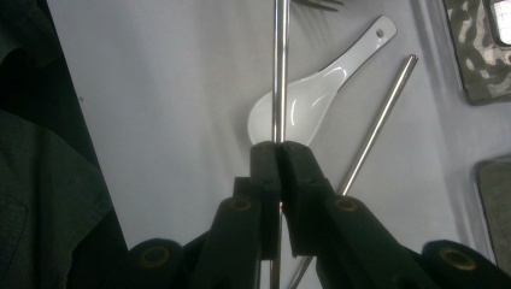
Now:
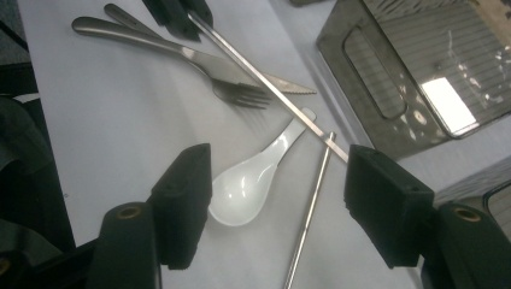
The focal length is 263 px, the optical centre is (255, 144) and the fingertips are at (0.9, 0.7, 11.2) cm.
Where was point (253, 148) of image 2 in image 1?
[310, 66]
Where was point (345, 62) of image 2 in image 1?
out of view
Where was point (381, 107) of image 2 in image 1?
[500, 24]
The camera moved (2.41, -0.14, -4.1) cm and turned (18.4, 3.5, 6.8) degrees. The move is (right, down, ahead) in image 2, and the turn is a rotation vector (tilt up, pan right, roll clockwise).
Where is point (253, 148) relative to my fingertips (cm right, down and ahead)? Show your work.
Same point in image 1: (310, 66)
Lens distortion: small
With the camera's turn undone = (310, 66) rotated by (-18.4, -3.5, -6.8) degrees = (287, 148)
Disparity in x = 287 - 253 = 34 px
Pixels from centre = 287 - 255 = 32 px
Depth = (focal length * move right - pixels from centre * move ahead) / disparity = (263 * 2.41 - 32 * (-4.1)) / 34 = (633.83 - (-131.2)) / 34 = 765.03 / 34 = 22.5 cm
Right of the camera = (x - centre x) * depth / focal length = (253 - 255) * 22.5 / 263 = -0.2 cm
Down from the camera = (y - centre y) * depth / focal length = (148 - 144) * 22.5 / 263 = 0.3 cm
From the fingertips = (right, down, depth) - fingertips = (-0.2, 0.3, 22.5) - (0.9, 0.7, 11.2) = (-1.1, -0.4, 11.3) cm
Would closing now pinch that exact spot? no
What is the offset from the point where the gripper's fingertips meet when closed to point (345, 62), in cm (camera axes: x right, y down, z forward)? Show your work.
Same point in image 1: out of view, so can't triangulate
Depth by eye: about 24.7 cm
Right of the camera = (x - centre x) * depth / focal length = (345 - 255) * 24.7 / 263 = 8.5 cm
Down from the camera = (y - centre y) * depth / focal length = (62 - 144) * 24.7 / 263 = -7.7 cm
From the fingertips = (right, down, depth) - fingertips = (8.5, -7.7, 24.7) - (0.9, 0.7, 11.2) = (7.6, -8.4, 13.5) cm
Would closing now pinch that exact spot? no
